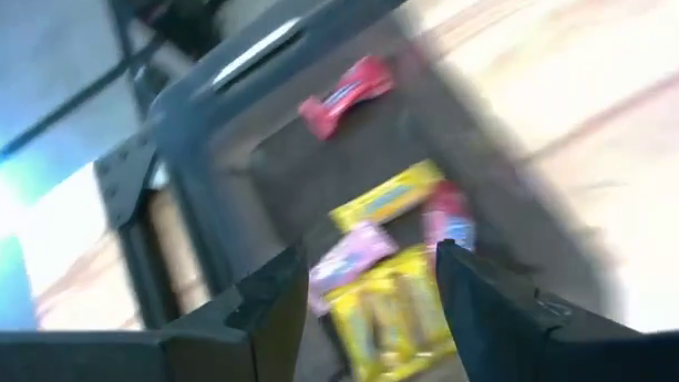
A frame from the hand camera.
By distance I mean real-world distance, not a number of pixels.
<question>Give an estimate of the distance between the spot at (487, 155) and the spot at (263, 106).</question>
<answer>The distance is about 6 in.</answer>
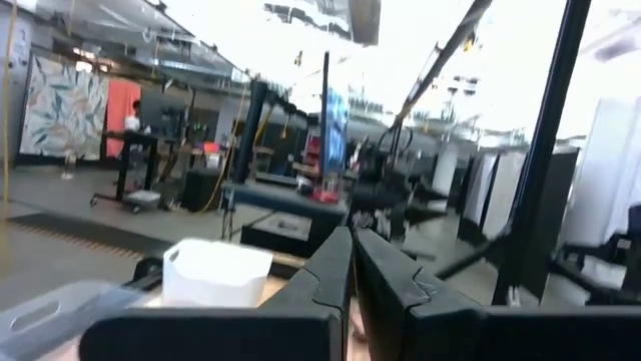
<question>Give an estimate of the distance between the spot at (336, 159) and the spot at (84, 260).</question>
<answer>The distance is about 95 in.</answer>
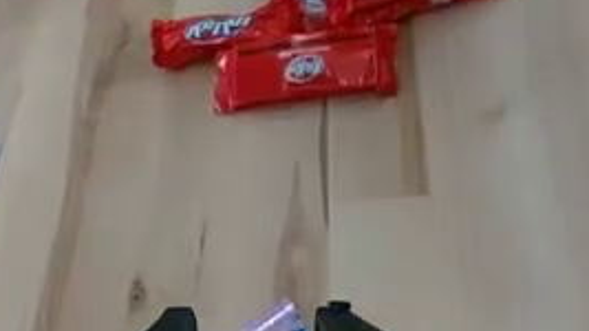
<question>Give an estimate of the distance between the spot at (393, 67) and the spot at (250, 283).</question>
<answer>The distance is about 5 in.</answer>
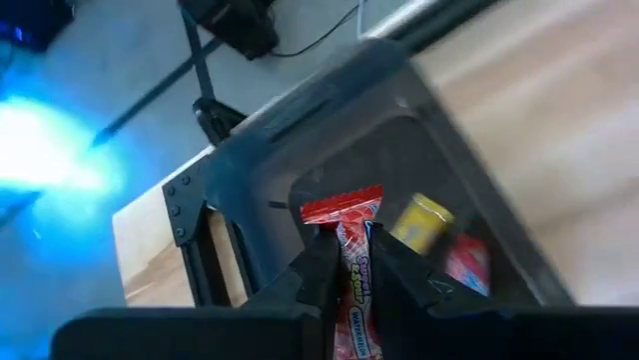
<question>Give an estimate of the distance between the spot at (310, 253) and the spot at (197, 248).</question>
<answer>The distance is about 9 in.</answer>
